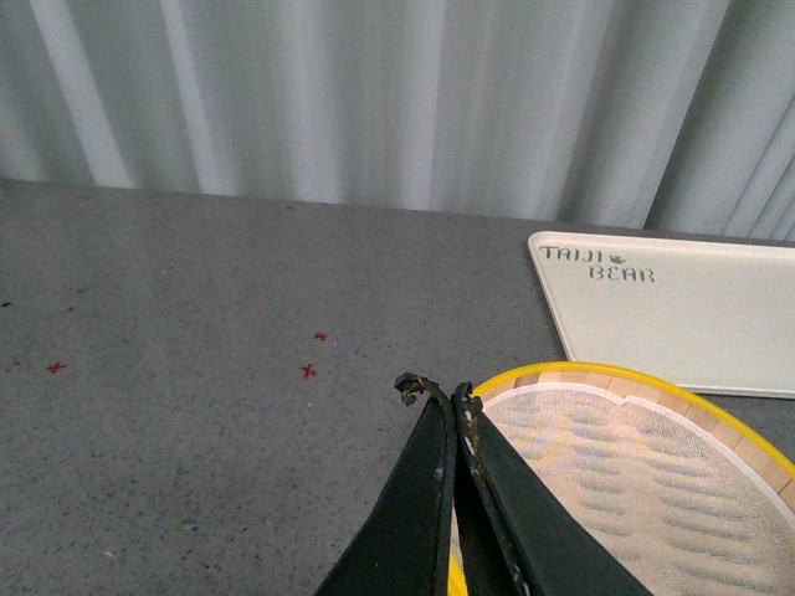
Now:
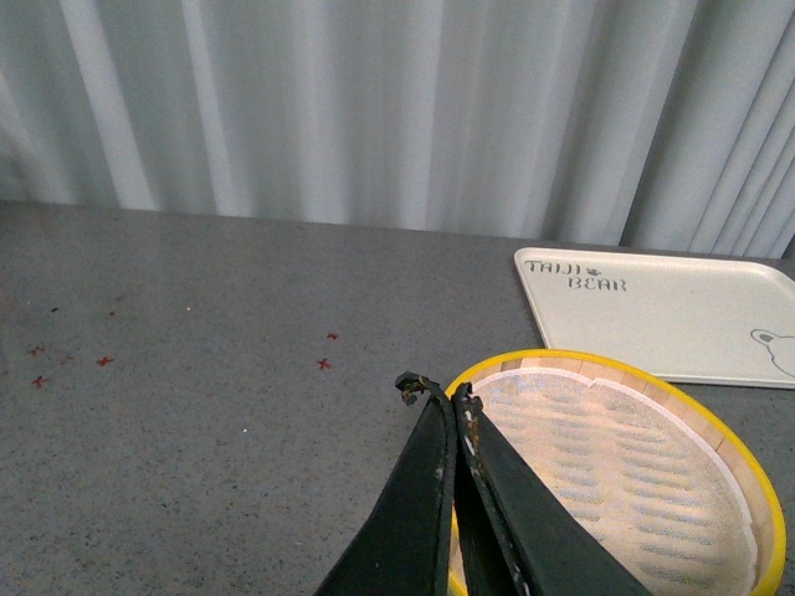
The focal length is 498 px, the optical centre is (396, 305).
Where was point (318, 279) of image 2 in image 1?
[307, 268]
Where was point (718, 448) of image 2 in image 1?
[782, 491]
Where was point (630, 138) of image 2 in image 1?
[663, 107]
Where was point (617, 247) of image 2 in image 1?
[643, 230]
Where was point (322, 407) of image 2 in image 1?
[304, 426]
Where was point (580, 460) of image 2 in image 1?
[610, 499]
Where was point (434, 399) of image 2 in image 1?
on the gripper
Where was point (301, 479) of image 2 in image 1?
[274, 520]
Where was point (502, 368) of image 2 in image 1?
[516, 384]
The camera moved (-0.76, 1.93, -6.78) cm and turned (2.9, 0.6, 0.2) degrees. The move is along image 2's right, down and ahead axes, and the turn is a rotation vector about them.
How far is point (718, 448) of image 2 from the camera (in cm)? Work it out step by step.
Match in image 1: (782, 491)
Lens distortion: small
Without the rotation = (782, 491) rotated by (-2.9, -0.6, -0.2) degrees = (782, 517)
Disparity in y = 517 - 448 = 69 px
Pixels from centre = 517 - 305 = 212 px
Depth = (focal length * move down - pixels from centre * move ahead) / disparity = (498 * 1.93 - 212 * (-6.78)) / 69 = (961.14 - (-1437.36)) / 69 = 2398.5 / 69 = 34.8 cm
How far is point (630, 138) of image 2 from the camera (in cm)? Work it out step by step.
Match in image 1: (663, 107)
Lens distortion: small
Without the rotation = (663, 107) rotated by (-2.9, -0.6, -0.2) degrees = (651, 136)
Disparity in x = 651 - 630 = 21 px
Pixels from centre = 651 - 396 = 255 px
Depth = (focal length * move right - pixels from centre * move ahead) / disparity = (498 * (-0.76) - 255 * (-6.78)) / 21 = (-378.48 - (-1728.9)) / 21 = 1350.42 / 21 = 64.3 cm
